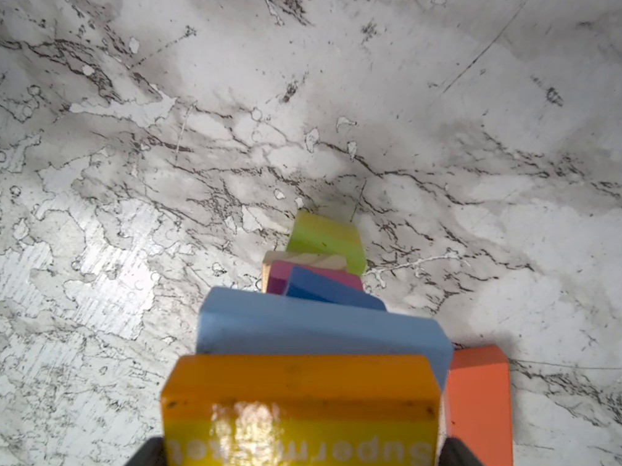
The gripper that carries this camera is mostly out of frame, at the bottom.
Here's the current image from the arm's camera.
range to the red-orange block at (477, 410) from gripper tips (cm):
14.3
the blue slab at (320, 327) vertical misalignment, end effector frame (cm):
up: 2.4
the blue slab at (320, 327) observed depth (cm):
9.8
the blue slab at (320, 327) offset from gripper (L/R) (cm):
right: 0.4
